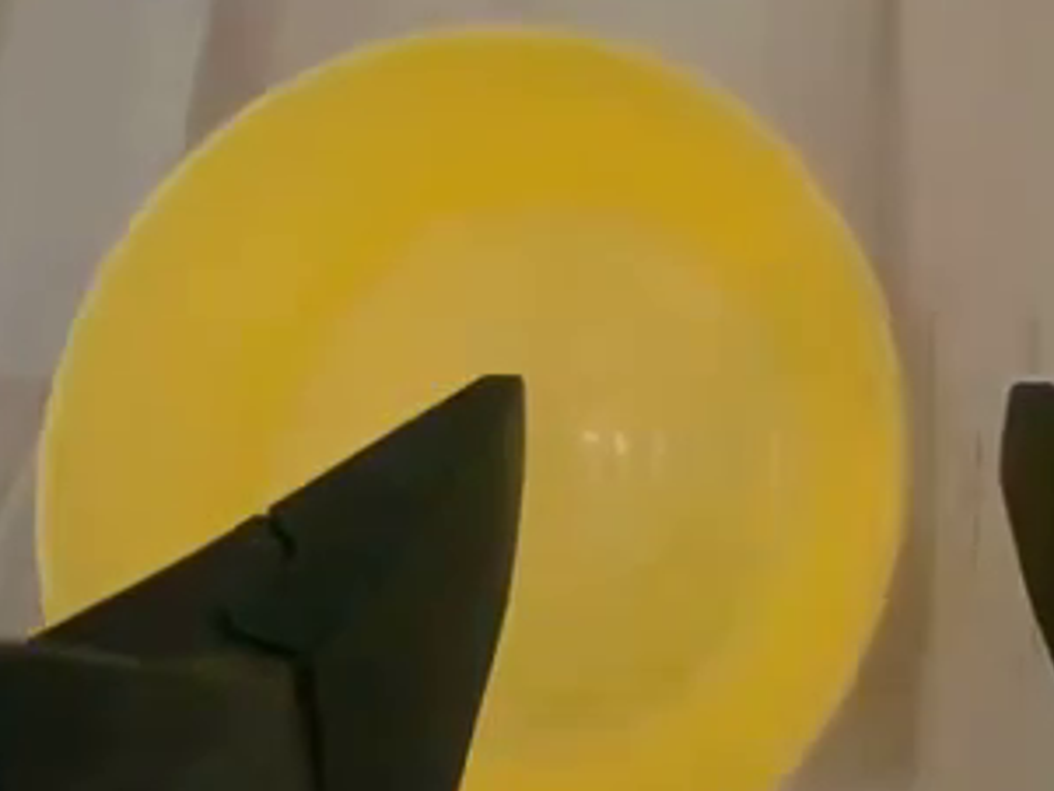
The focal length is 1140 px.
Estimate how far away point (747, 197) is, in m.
0.165
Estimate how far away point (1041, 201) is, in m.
0.196
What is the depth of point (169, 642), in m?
0.058
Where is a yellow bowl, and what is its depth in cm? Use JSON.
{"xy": [491, 204], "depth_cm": 19.7}
